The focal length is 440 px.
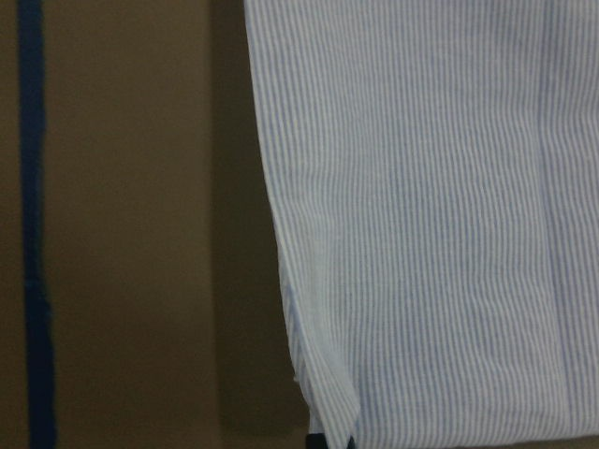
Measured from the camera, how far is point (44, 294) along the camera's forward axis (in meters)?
0.17

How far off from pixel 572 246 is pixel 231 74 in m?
0.17

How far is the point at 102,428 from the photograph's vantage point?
16.8 centimetres

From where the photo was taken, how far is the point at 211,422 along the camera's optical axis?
6.83 inches

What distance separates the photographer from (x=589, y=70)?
0.648 feet

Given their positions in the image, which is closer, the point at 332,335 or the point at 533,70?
the point at 332,335

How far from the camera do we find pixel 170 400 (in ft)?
0.57

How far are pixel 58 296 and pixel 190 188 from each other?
0.219ft

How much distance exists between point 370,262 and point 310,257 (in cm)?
2.9

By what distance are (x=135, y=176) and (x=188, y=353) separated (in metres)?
0.08

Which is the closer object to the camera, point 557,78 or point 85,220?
point 85,220

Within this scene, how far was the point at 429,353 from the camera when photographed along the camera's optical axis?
0.18 meters

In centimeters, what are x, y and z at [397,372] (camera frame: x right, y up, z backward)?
(3.9, -5.8, -17.4)

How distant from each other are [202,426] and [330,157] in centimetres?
11.9

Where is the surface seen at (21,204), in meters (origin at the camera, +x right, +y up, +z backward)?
(-0.111, 0.009, -0.174)

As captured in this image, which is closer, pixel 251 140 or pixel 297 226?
pixel 297 226

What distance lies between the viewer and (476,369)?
0.18 meters

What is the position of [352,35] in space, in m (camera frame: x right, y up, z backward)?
(0.023, 0.083, -0.187)

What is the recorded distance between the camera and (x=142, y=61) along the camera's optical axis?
0.18 metres

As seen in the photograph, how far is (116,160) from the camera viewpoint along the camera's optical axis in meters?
0.18

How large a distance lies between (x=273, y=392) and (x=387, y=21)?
0.546 ft
